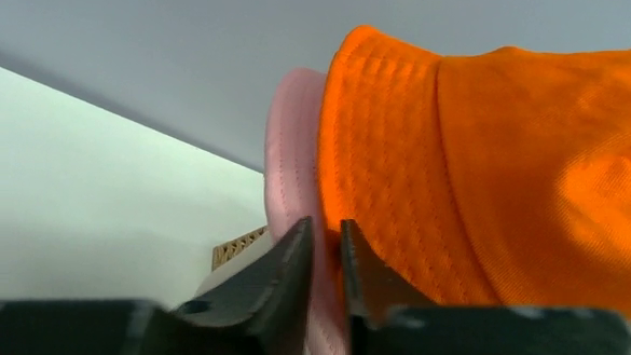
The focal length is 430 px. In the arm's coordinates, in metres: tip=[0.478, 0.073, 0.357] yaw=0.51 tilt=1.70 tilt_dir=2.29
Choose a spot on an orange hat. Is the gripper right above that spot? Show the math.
Orange hat: at (511, 176)
Going straight down, the gripper lands at: (328, 225)
Gap right in the image ≈ 0.015 m
Gap up in the image ≈ 0.003 m
Image right, in the arm's axes = (cos(yaw), sin(yaw)) = (cos(0.51), sin(0.51)) = (0.873, 0.488)
Image up, in the arm's axes = (-sin(yaw), cos(yaw)) = (-0.488, 0.873)
Move = gap right × image right + gap up × image up = 0.015 × (0.873, 0.488) + 0.003 × (-0.488, 0.873) = (0.012, 0.010) m
Goal = tip + move = (0.478, 0.073) + (0.012, 0.010) = (0.490, 0.083) m
Length of the move = √(0.012² + 0.010²) = 0.016 m
Lined up (within 0.02 m)? 0.016 < 0.02, so yes
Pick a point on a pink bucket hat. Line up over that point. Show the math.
Pink bucket hat: at (291, 193)
Going straight down, the gripper lands at: (328, 225)
Gap right in the image ≈ -0.015 m
Gap up in the image ≈ 0.005 m
Image right, in the arm's axes = (cos(yaw), sin(yaw)) = (cos(0.51), sin(0.51)) = (0.873, 0.488)
Image up, in the arm's axes = (-sin(yaw), cos(yaw)) = (-0.488, 0.873)
Move = gap right × image right + gap up × image up = -0.015 × (0.873, 0.488) + 0.005 × (-0.488, 0.873) = (-0.016, -0.003) m
Goal = tip + move = (0.478, 0.073) + (-0.016, -0.003) = (0.462, 0.070) m
Length of the move = √((-0.016)² + (-0.003)²) = 0.016 m
Lined up before the move (within 0.02 m)? 0.016 < 0.02, so yes
